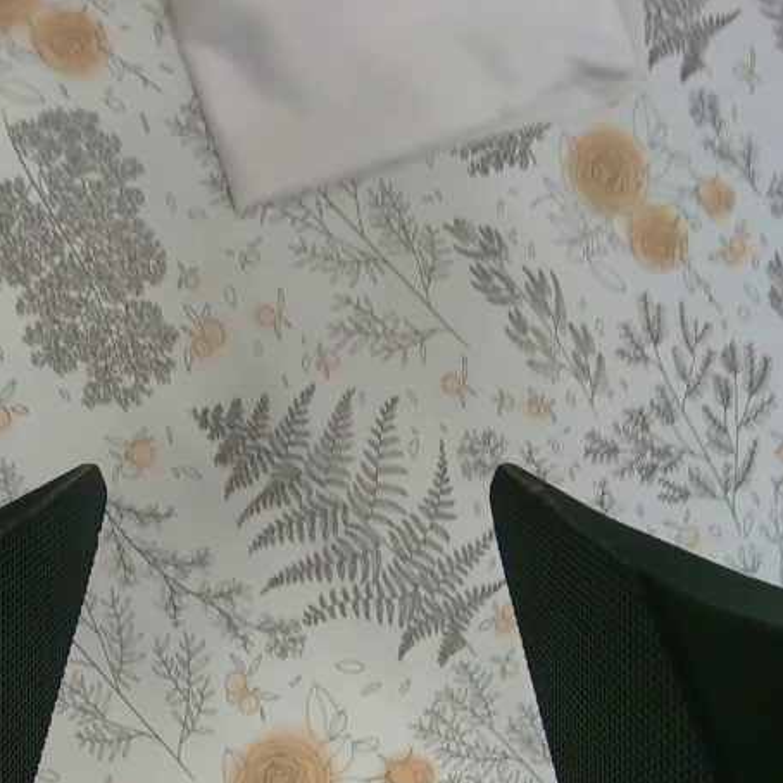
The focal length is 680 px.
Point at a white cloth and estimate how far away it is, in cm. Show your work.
Pixel: (330, 75)
Endpoints: (197, 89), (630, 89)
Span in pixels = 630 - 197 = 433 px
True span ≈ 20.5 cm
Distance = focal length · true span / span in pixels = 680 · 20.5 / 433 = 32.2 cm
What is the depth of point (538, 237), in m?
0.313
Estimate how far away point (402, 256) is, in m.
0.305
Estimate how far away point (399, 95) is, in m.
0.308
